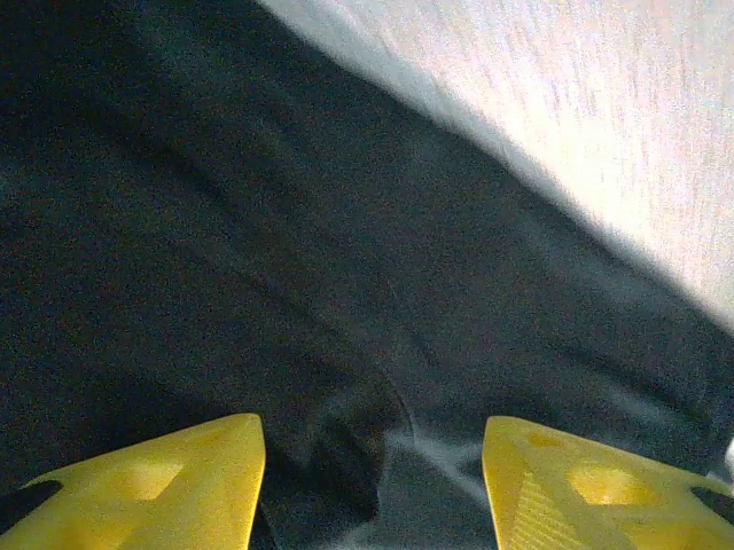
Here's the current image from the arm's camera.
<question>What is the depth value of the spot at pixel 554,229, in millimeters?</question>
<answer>234 millimeters</answer>
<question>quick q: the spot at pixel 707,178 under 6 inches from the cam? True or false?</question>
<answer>false</answer>
